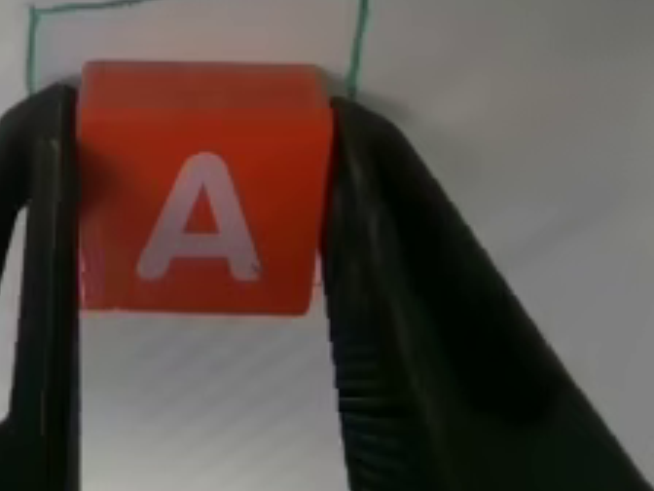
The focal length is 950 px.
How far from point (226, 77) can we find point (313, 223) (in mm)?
21

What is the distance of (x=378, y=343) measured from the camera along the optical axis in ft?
0.308

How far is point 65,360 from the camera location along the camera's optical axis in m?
0.084

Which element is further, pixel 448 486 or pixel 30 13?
pixel 30 13

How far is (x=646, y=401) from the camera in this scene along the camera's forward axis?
0.163 meters

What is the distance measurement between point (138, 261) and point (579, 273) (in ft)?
0.217

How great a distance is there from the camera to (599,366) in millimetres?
158

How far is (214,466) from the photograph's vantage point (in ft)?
0.516

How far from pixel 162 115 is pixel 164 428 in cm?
6.2

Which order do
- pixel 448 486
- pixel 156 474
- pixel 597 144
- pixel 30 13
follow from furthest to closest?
1. pixel 156 474
2. pixel 597 144
3. pixel 30 13
4. pixel 448 486

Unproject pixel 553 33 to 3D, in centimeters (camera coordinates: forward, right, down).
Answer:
(12.5, 2.7, -2.7)

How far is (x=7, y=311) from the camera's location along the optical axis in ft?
0.437

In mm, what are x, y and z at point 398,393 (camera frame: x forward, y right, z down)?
(87, 6, 13)

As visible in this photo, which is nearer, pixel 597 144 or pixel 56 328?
pixel 56 328

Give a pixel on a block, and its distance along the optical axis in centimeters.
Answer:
(202, 188), 11.2 centimeters

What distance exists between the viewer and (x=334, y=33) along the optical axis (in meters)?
0.120

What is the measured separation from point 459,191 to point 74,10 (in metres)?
0.058

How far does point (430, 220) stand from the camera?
0.334 ft
